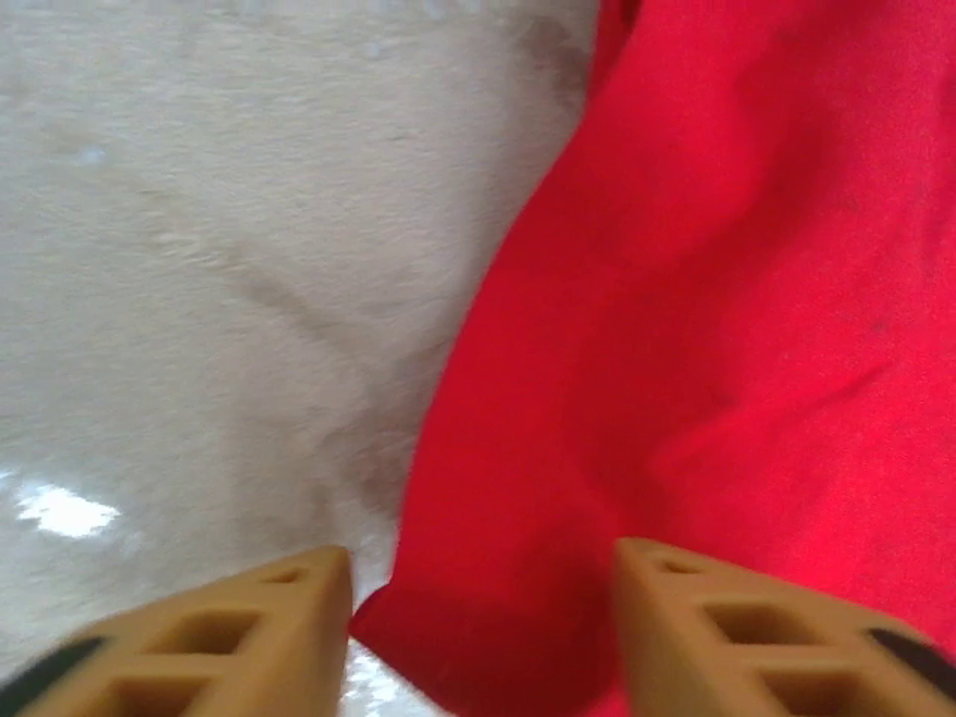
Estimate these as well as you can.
> Robot self-check: advance 4 cm in gripper direction; still short of the red cloth at [702, 362]? Format: JSON
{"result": false}
> How far does the red cloth at [702, 362] sit to either side of the jaws (cm)? Round it. Format: JSON Positive means right.
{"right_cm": 4}
> Using the camera on the wrist, should the hand be nudged up or down to point right at the red cloth at [702, 362]? Format: JSON
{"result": "up"}
